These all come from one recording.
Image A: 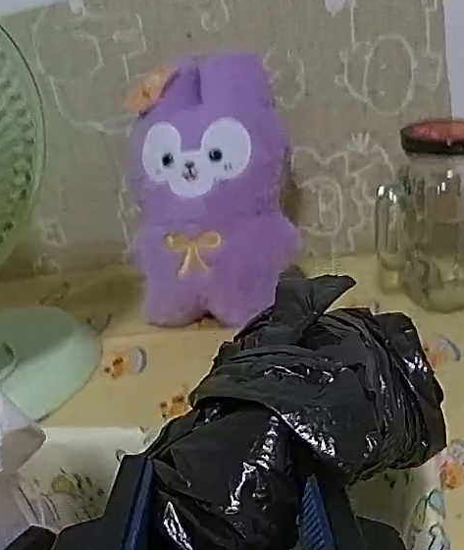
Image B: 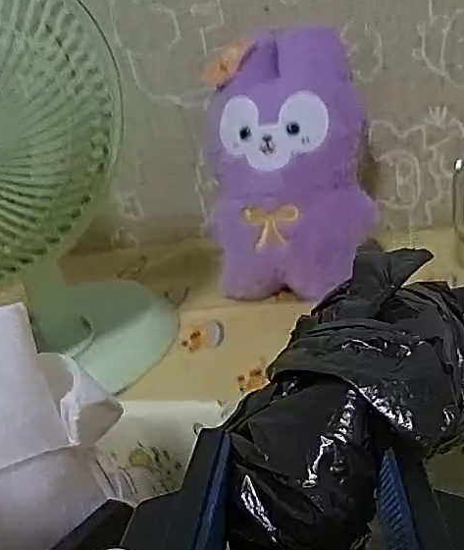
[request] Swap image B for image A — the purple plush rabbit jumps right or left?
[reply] Left.
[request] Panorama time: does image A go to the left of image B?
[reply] No.
